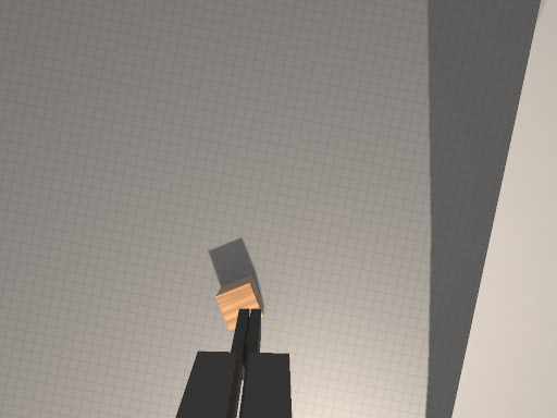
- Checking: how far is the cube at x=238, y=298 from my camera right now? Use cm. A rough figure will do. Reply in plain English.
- The distance between the lens and the cube at x=238, y=298 is 35 centimetres.
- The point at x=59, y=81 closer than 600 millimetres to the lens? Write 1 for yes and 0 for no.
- 1
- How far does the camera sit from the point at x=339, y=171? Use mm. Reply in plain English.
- The camera is separated from the point at x=339, y=171 by 387 millimetres.
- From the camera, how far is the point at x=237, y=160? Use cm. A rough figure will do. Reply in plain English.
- From the viewpoint of this photo, the point at x=237, y=160 is 39 centimetres away.
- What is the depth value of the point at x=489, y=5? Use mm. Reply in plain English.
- Along the camera's viewing axis, the point at x=489, y=5 is 384 millimetres out.
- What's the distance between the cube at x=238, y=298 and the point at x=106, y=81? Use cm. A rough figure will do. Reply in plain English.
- The point at x=106, y=81 lies at a distance from the cube at x=238, y=298 of about 27 centimetres.
